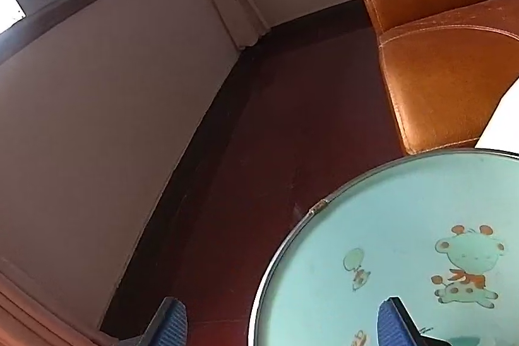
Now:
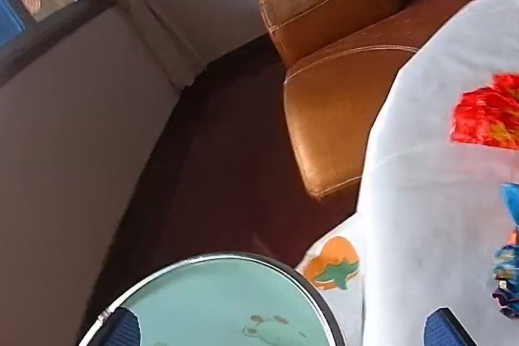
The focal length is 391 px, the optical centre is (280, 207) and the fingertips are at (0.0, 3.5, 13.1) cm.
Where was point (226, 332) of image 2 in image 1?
[418, 245]
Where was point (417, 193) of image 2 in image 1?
out of view
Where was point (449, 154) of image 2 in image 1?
out of view
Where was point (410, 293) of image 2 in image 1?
out of view
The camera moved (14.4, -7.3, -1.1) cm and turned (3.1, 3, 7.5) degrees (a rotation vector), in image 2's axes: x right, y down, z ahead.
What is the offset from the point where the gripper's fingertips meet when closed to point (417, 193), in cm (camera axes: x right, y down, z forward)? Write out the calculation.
Same point in image 1: out of view, so can't triangulate
Depth by eye ≈ 19.2 cm
Right of the camera ≈ 7.0 cm
Down from the camera ≈ -0.8 cm
Offset = (right, down, depth) - fingertips = (7.0, -0.8, 19.2) - (0.0, 3.5, 13.1) = (7.0, -4.3, 6.1) cm
Is that point where the fingertips would close? no
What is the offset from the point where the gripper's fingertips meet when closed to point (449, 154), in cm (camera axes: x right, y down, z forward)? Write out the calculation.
Same point in image 1: out of view, so can't triangulate
Depth by eye ≈ 20.0 cm
Right of the camera ≈ 9.3 cm
Down from the camera ≈ -3.0 cm
Offset = (right, down, depth) - fingertips = (9.3, -3.0, 20.0) - (0.0, 3.5, 13.1) = (9.3, -6.5, 6.9) cm
Is that point where the fingertips would close? no
